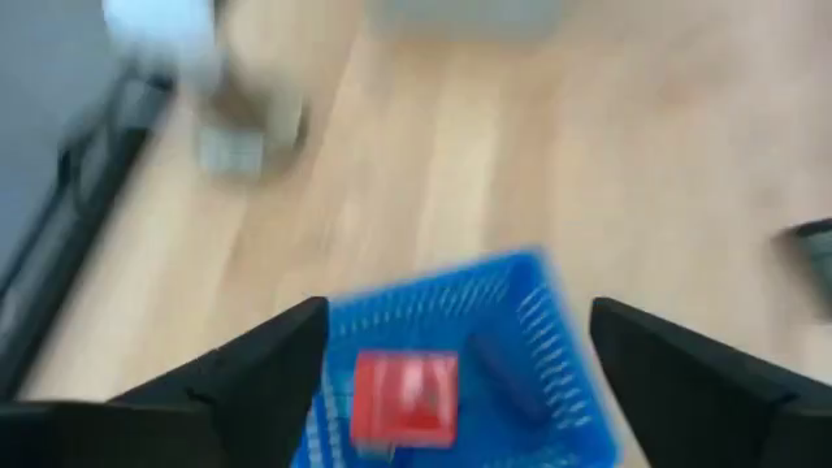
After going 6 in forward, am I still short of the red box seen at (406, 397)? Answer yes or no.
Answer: No.
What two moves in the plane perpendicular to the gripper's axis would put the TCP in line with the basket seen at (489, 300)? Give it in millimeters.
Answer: Right 35 mm, then down 76 mm.
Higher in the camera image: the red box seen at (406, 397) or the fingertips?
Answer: The fingertips.
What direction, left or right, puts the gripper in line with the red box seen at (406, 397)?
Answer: Left.
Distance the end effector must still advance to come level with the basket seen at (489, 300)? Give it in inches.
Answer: 5.7 in.
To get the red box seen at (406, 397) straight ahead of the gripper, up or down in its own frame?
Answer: Down.
